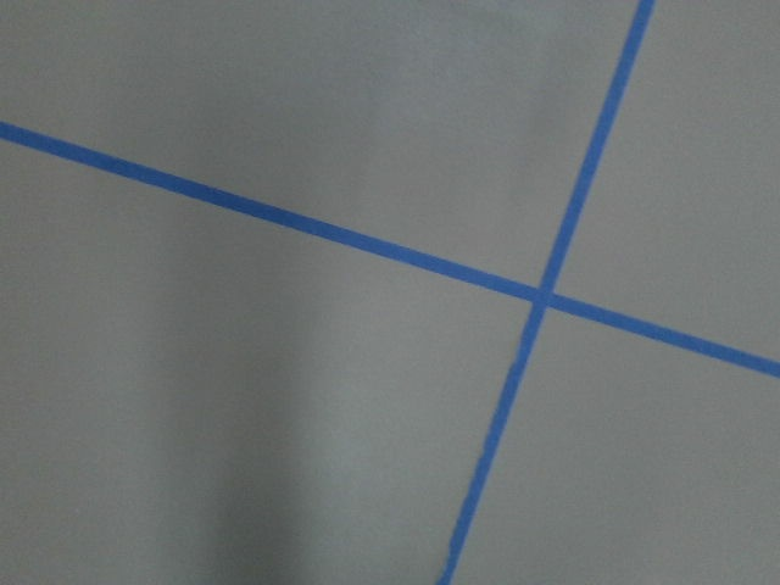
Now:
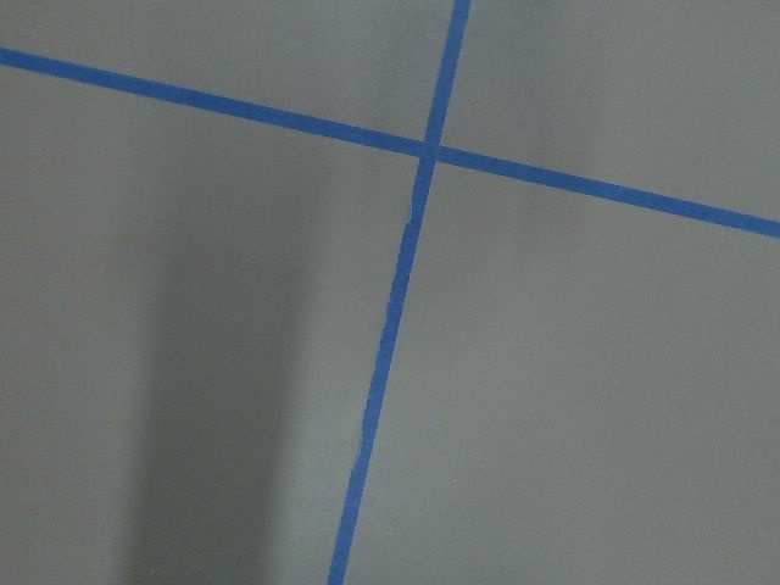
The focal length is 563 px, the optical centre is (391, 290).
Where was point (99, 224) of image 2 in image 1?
[221, 342]
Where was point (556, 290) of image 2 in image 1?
[644, 433]
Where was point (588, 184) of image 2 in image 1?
[685, 338]
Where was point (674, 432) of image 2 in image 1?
[733, 566]
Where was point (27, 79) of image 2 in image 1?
[160, 196]
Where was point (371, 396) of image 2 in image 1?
[462, 518]
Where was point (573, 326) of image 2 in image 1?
[655, 466]
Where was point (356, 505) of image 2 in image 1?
out of view
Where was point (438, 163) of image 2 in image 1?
[548, 308]
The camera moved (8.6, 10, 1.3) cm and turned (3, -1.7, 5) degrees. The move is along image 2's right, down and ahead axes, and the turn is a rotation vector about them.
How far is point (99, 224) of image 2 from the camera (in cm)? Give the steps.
Same point in image 1: (221, 342)
Lens distortion: small
Without the rotation = (221, 342) rotated by (-3, 1.7, -5) degrees = (244, 385)
Shift in y = 385 - 224 = 161 px
Pixels from centre = 385 - 290 = 95 px
Depth = (focal length * move down - pixels from centre * move ahead) / shift = (563 * 10 - 95 * 1.3) / 161 = (5630 - 123.5) / 161 = 5506.5 / 161 = 34.2 cm
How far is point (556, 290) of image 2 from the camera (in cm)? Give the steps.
Same point in image 1: (644, 433)
Lens distortion: small
Without the rotation = (644, 433) rotated by (-3, 1.7, -5) degrees = (681, 443)
Shift in y = 443 - 290 = 153 px
Pixels from centre = 443 - 290 = 153 px
Depth = (focal length * move down - pixels from centre * move ahead) / shift = (563 * 10 - 153 * 1.3) / 153 = (5630 - 198.9) / 153 = 5431.1 / 153 = 35.5 cm
